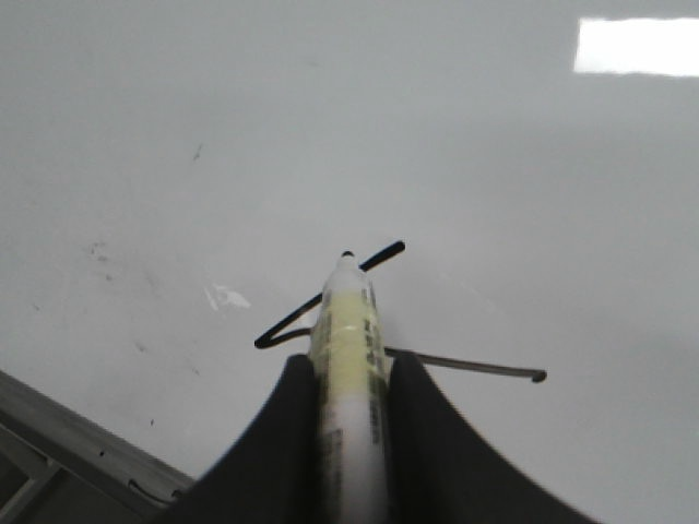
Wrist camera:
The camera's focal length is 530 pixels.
camera range to the point at x=517, y=447 = 8.0 inches
depth order the point at x=71, y=149 vs the point at x=637, y=325 - farther = the point at x=71, y=149
the point at x=637, y=325 distance from the point at x=517, y=447 = 2.5 inches
the point at x=32, y=374 distance from the point at x=459, y=62 = 11.3 inches
front-most of the point at x=459, y=62, the point at x=410, y=366 = the point at x=410, y=366
the point at x=628, y=401 distance from viewpoint = 7.5 inches
depth of the point at x=32, y=374 = 12.2 inches
